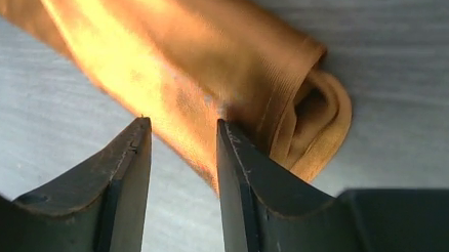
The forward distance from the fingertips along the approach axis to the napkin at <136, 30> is 0.04 meters.
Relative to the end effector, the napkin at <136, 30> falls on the left.
